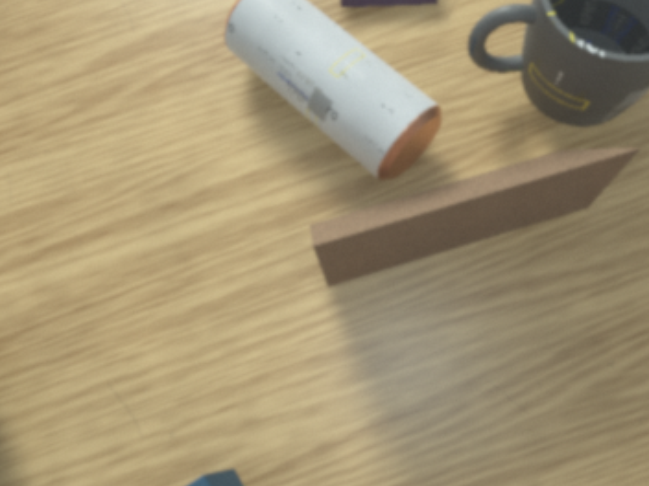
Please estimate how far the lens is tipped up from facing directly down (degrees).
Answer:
16
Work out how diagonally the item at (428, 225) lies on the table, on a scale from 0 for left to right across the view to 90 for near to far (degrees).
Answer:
16
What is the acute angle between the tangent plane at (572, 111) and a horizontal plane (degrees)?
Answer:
82
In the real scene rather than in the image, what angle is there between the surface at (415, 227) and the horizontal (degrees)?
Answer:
90
